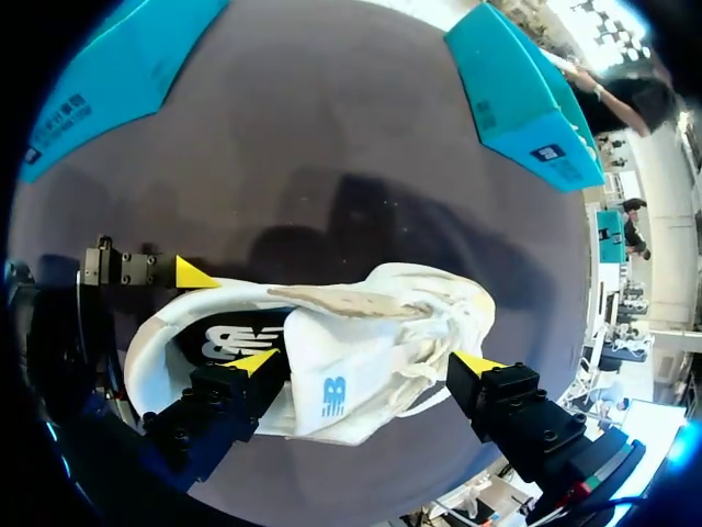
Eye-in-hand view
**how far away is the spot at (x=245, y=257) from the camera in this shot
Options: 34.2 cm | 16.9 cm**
16.9 cm

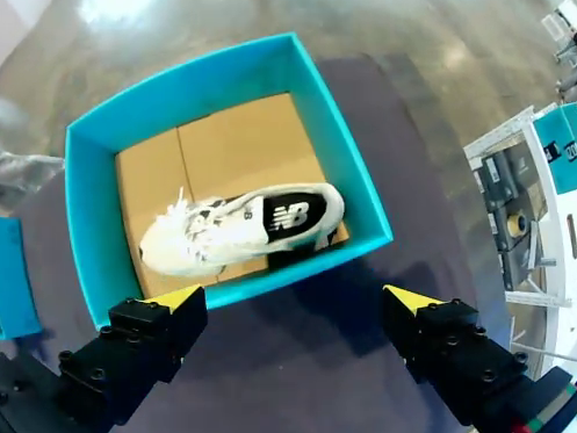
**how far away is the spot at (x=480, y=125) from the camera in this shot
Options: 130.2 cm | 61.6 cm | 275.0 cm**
130.2 cm

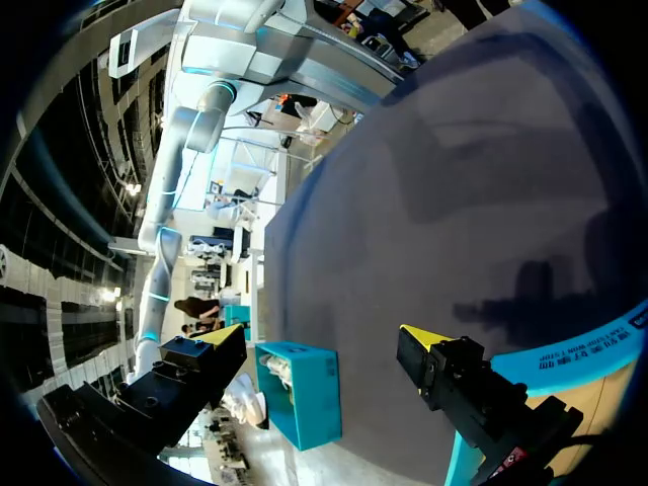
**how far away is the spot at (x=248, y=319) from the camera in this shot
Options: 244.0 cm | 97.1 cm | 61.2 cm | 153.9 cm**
153.9 cm

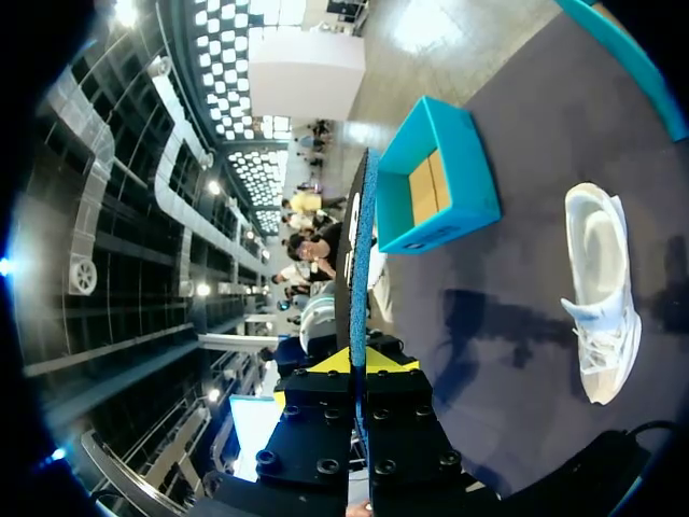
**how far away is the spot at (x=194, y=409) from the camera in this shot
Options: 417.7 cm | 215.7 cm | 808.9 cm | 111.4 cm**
417.7 cm

